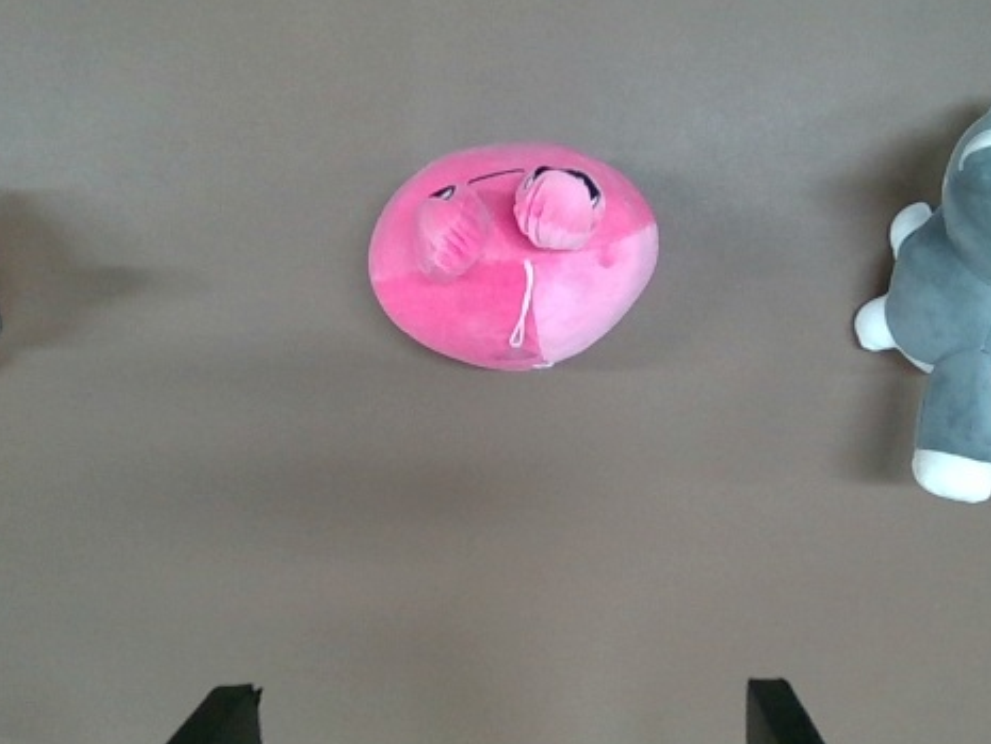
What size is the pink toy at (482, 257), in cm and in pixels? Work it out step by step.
True size ≈ 18.5 cm
Opposite edges: (369, 257), (655, 257)
Apparent size = 655 − 369 = 286 px
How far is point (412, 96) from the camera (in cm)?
60.3
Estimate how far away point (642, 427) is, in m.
0.651
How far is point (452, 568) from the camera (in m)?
0.678
